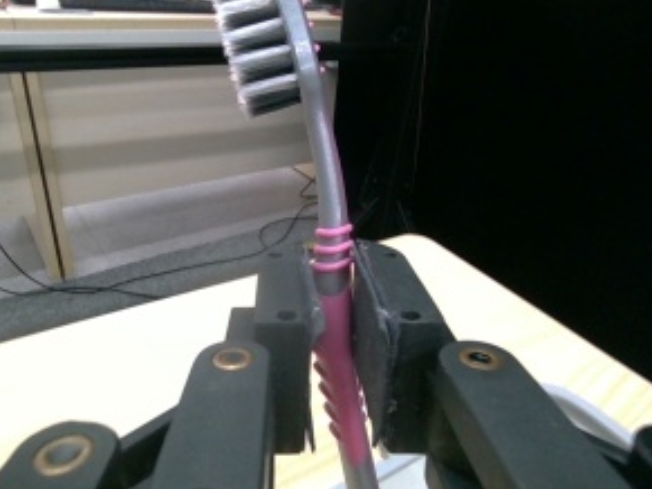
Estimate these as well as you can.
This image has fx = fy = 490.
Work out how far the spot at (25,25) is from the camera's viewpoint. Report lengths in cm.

103.9

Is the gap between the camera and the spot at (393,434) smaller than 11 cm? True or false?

true

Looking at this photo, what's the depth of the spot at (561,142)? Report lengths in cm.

114.6

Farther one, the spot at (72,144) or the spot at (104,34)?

spot at (72,144)

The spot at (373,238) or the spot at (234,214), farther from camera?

spot at (234,214)

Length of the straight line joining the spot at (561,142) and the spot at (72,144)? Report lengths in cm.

123.1

